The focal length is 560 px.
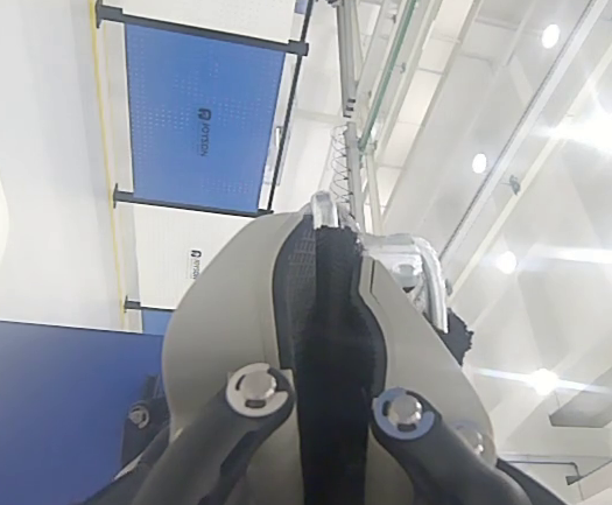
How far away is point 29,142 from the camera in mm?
2381

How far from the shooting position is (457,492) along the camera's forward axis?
0.260 ft

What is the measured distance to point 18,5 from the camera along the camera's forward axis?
2086 millimetres

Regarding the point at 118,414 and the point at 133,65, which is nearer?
the point at 118,414

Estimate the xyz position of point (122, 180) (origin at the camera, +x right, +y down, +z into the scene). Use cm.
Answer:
(-122.9, -48.5, 382.9)

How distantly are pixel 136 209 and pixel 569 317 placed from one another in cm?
397.6

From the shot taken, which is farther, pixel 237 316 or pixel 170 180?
pixel 170 180

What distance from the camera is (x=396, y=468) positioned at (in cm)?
9.0

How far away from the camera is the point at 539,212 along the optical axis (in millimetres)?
5312

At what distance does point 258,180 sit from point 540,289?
3205 mm

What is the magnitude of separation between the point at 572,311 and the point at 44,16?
4794mm

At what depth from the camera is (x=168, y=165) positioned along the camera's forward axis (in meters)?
3.73

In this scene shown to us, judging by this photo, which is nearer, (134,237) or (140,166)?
(140,166)

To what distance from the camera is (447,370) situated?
107mm

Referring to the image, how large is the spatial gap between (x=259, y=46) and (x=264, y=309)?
10.771ft

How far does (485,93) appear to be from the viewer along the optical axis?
19.342 feet

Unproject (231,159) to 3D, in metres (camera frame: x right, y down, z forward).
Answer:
(-0.487, -0.612, 3.720)

